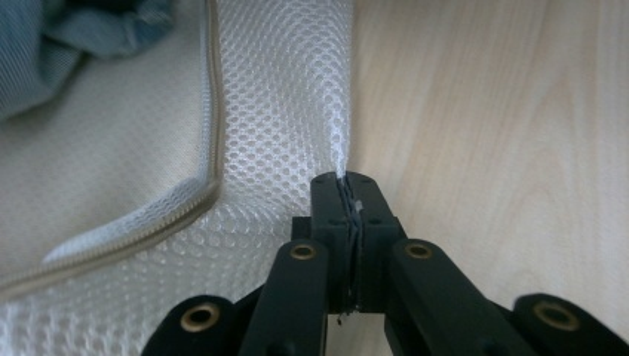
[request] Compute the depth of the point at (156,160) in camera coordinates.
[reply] It's 10.7 cm away.
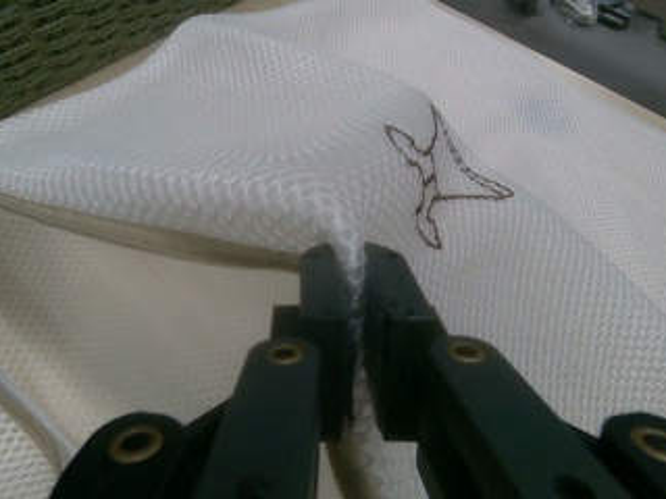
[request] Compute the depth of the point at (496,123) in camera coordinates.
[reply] It's 33.0 cm away.
